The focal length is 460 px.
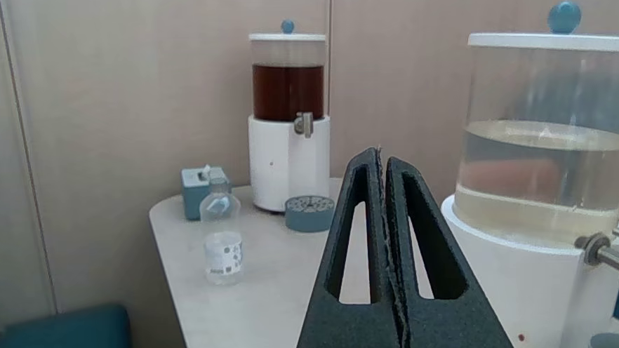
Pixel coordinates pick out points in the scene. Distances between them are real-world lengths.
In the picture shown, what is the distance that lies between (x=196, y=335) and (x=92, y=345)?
0.58 meters

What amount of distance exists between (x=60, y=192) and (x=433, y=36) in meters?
1.24

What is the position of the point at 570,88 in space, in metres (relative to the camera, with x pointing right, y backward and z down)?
(0.245, -0.414, -0.080)

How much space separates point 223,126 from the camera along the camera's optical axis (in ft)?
4.41

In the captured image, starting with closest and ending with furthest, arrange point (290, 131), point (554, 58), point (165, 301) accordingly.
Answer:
point (554, 58), point (290, 131), point (165, 301)

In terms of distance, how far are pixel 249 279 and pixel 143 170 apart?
22.81 inches

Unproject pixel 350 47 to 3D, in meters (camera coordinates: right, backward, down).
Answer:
(0.134, -1.444, -0.398)

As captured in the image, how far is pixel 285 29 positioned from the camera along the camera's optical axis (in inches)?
44.41

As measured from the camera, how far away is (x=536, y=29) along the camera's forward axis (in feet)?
5.26

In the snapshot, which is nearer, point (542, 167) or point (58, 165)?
point (542, 167)

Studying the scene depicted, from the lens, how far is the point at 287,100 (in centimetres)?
112.5

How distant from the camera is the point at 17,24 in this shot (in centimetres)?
107.1

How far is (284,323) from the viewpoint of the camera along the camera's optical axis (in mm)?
723

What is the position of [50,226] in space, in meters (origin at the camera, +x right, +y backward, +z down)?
(-0.662, -1.212, 0.135)

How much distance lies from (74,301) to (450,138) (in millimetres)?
1347

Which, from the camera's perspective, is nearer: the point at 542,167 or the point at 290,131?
the point at 542,167

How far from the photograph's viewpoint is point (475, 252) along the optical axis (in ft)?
1.58

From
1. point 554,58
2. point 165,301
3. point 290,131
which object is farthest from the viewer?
point 165,301

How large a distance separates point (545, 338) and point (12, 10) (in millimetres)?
1210

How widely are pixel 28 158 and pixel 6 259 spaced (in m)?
0.27

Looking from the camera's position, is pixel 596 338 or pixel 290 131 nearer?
pixel 596 338

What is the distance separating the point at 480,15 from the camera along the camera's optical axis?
5.348 feet

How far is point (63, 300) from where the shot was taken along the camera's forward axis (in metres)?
1.28
